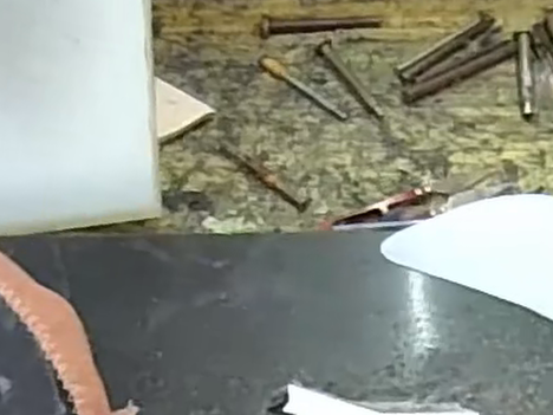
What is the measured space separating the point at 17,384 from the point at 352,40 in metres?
0.331

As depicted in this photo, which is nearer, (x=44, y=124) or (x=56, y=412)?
(x=56, y=412)

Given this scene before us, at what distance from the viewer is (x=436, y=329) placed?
0.382 meters

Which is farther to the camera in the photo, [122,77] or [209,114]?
[209,114]

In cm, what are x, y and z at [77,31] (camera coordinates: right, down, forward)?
(-11.7, -10.4, 49.1)

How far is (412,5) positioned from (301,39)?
8.1 cm

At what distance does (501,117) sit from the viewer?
511 mm

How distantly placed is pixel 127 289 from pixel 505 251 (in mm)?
185

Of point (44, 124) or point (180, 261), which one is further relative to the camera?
point (44, 124)

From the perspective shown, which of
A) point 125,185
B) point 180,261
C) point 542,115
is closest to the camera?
point 180,261

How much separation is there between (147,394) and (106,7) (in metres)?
0.237

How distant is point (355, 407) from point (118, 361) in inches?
4.50

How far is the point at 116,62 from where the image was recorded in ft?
1.575

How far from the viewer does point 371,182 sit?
0.483 m

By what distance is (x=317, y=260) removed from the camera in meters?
0.411

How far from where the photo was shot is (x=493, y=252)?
40.4cm

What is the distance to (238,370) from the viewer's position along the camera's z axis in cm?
37.6

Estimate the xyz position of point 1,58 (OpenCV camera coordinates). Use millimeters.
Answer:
(-159, -87, 486)

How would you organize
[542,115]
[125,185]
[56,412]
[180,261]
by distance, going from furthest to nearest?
[542,115]
[125,185]
[180,261]
[56,412]

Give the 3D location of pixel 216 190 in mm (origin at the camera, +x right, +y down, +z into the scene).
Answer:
(-35, -10, 488)

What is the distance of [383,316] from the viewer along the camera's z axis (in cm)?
38.7

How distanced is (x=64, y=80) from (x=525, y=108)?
0.279m

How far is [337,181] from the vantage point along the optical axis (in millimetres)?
484
